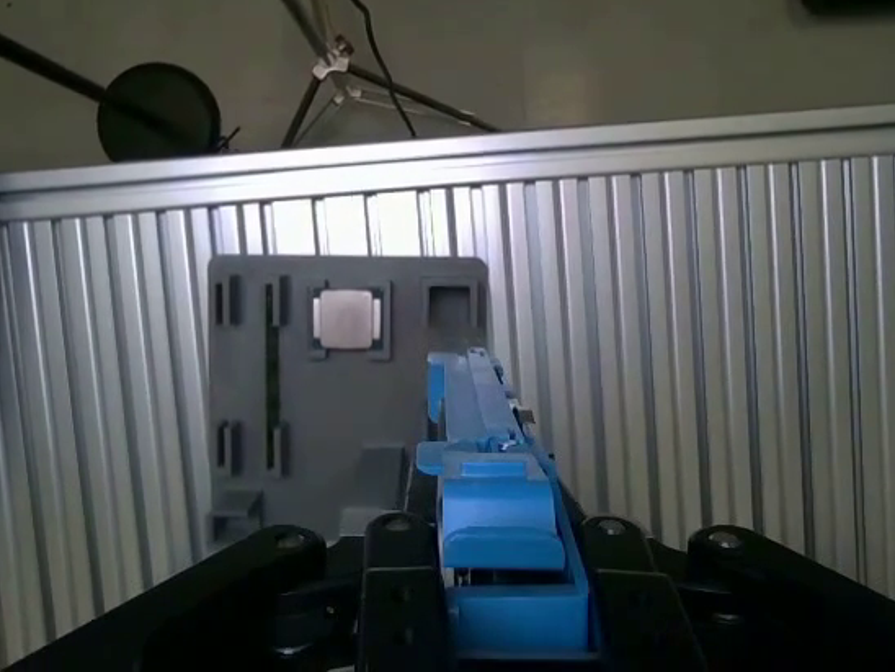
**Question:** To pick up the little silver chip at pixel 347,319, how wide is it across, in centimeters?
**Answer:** 5.0 centimeters

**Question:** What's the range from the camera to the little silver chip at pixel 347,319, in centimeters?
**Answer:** 46.8 centimeters

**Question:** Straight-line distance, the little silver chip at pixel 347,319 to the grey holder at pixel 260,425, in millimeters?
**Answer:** 104 millimeters

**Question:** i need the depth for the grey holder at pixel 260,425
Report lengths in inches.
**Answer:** 18.8 inches

